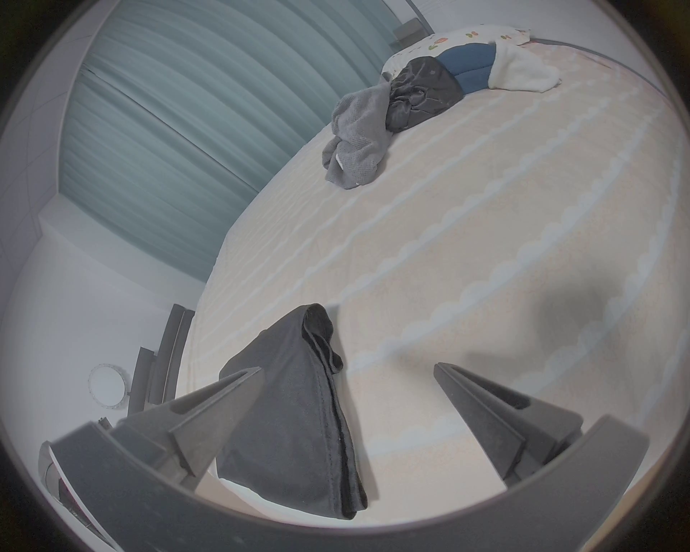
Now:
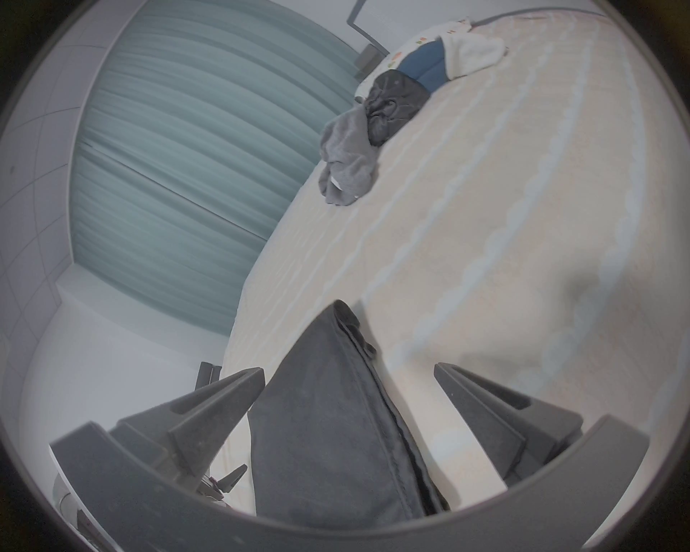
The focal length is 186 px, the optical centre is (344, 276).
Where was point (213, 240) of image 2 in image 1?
[203, 183]
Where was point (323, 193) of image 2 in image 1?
[325, 165]
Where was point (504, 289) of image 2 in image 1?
[463, 340]
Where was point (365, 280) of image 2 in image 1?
[346, 280]
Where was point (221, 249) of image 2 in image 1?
[210, 194]
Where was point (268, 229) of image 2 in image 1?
[262, 180]
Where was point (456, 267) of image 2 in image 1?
[430, 302]
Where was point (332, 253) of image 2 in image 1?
[321, 237]
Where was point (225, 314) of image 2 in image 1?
[205, 260]
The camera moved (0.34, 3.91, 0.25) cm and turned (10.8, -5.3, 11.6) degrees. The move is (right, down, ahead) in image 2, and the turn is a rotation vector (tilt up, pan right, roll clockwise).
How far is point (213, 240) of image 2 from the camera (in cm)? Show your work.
In image 1: (203, 183)
Lens distortion: too large to triangulate
Depth ≈ 149.1 cm
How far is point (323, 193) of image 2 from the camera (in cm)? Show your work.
In image 1: (325, 165)
Lens distortion: too large to triangulate
Depth ≈ 45.8 cm
